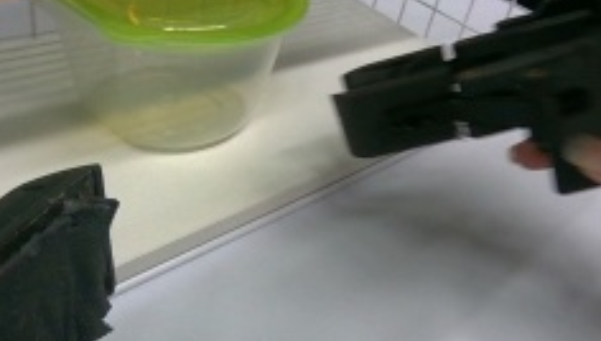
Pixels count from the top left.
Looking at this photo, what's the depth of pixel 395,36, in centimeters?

38.0 centimeters

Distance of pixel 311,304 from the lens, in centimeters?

20.9 centimeters

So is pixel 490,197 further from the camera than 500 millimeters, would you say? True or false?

false

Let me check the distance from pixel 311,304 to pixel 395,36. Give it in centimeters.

23.1 centimeters

